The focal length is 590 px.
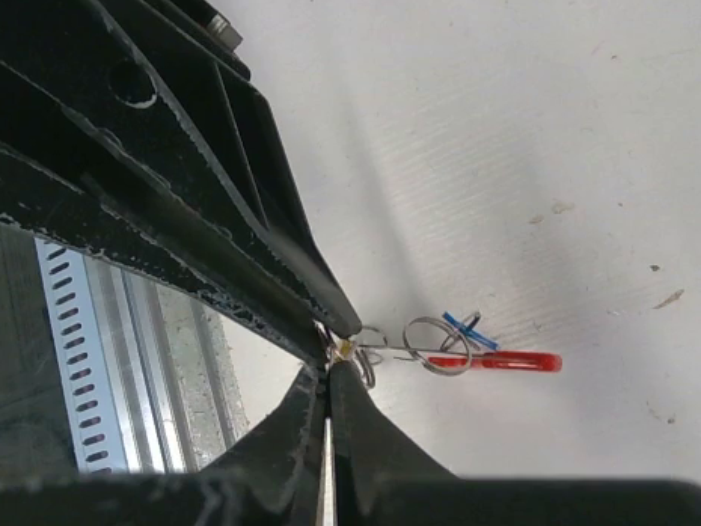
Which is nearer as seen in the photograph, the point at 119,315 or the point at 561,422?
the point at 561,422

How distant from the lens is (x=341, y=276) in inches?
13.15

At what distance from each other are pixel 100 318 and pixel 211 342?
0.086m

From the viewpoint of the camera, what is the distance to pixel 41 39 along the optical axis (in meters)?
0.103

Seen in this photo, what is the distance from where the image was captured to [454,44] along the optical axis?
0.337 metres

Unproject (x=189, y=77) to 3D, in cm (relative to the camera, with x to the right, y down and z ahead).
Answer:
(-3.5, -4.0, 12.8)

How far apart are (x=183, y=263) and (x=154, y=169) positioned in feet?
0.081

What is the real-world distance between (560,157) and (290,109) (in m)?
0.159

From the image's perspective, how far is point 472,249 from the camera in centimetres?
31.4

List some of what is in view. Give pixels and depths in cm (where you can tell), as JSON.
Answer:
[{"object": "ring", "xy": [436, 344]}, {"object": "blue key", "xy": [469, 330], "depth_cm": 30.7}]

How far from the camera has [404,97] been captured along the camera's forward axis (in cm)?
34.1

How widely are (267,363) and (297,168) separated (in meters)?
0.117

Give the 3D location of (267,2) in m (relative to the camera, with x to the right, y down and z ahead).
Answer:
(-0.053, -0.165, 0.380)

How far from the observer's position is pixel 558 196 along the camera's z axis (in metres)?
0.305

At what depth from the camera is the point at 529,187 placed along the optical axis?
311 millimetres

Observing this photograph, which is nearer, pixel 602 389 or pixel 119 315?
pixel 602 389

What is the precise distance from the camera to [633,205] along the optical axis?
0.964 ft

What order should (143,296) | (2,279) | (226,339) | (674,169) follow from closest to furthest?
1. (674,169)
2. (226,339)
3. (143,296)
4. (2,279)
